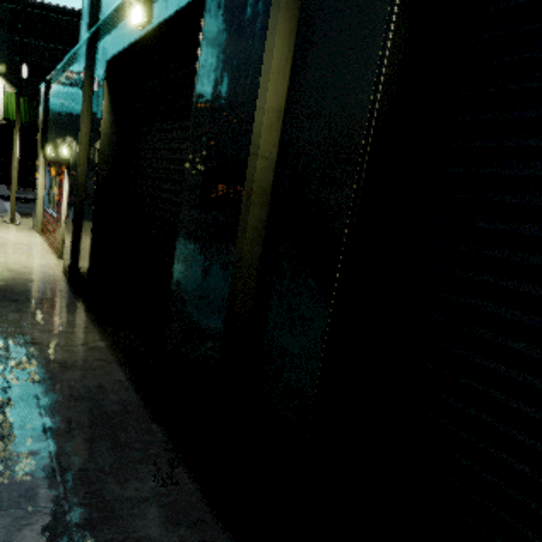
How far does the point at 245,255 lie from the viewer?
432cm

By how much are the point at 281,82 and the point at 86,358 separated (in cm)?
454

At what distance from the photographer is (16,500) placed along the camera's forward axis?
3766 mm

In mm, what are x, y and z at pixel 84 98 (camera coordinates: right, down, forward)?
(-3854, -3489, 10876)

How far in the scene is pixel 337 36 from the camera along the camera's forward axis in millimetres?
3721

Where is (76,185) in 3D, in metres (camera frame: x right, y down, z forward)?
(-4.16, -1.78, 11.13)

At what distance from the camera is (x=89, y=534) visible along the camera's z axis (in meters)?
3.59

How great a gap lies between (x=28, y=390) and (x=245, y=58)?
13.3 feet

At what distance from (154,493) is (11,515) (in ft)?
3.71

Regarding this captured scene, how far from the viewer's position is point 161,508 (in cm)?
406

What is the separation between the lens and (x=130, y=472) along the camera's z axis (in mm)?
4468

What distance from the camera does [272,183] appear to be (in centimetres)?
431

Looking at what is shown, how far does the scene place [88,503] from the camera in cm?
392

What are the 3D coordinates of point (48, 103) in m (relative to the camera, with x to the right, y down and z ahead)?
(-7.52, -5.57, 17.68)

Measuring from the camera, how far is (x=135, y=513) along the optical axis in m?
3.93
